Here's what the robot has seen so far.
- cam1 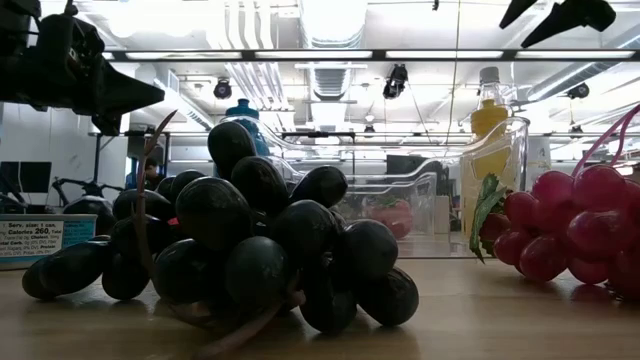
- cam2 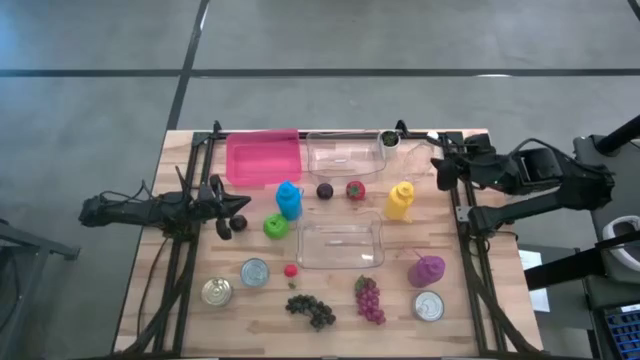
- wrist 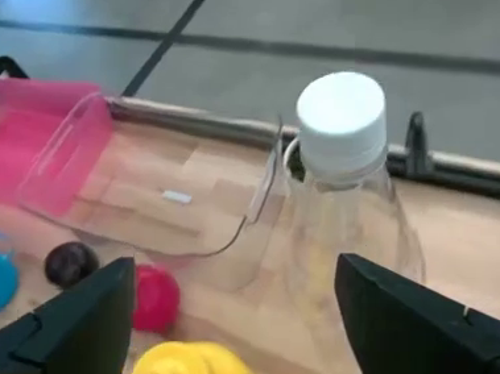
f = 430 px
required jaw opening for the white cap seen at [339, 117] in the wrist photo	0.027 metres
